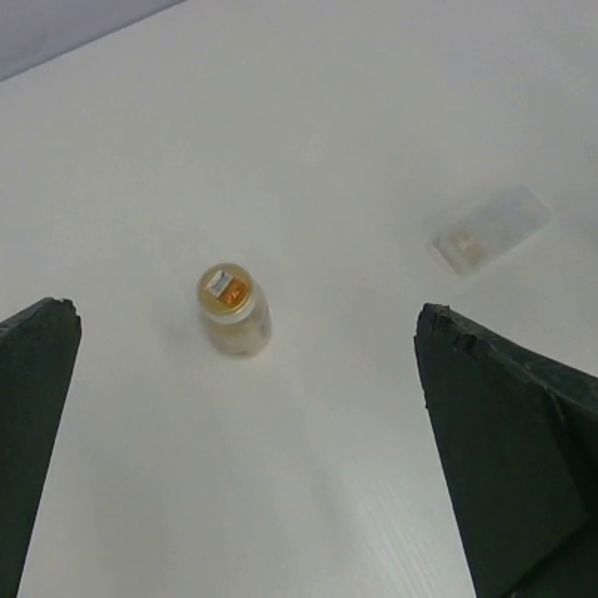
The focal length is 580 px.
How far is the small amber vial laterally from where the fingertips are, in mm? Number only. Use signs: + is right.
-11
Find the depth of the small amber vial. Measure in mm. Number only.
387
